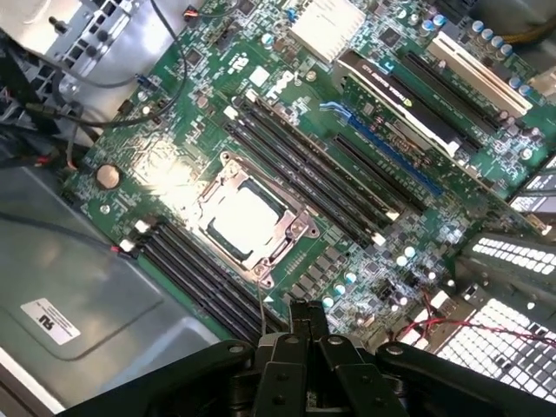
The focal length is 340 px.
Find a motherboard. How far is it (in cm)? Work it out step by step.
Pixel: (342, 141)
Opposite edges: (77, 171), (534, 171)
Size in pixels = 534 - 77 = 457 px
Real size ≈ 36.8 cm
Distance from the camera = focal length × real size / size in pixels = 340 × 36.8 / 457 = 27.4 cm
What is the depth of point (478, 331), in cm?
21.8
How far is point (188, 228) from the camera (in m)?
0.28
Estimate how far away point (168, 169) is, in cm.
28.9
